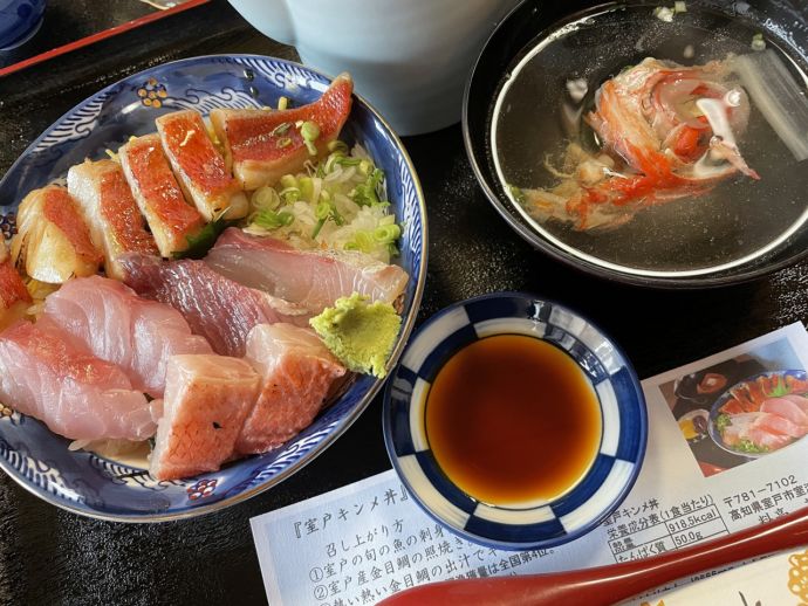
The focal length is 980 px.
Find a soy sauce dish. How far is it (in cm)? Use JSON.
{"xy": [514, 421], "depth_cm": 35.8}
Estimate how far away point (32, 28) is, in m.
0.46
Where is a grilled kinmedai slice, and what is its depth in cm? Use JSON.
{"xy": [281, 135], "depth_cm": 36.8}
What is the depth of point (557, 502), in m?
0.34
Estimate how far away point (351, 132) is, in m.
0.38
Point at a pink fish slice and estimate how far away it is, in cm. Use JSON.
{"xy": [286, 384], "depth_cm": 32.0}
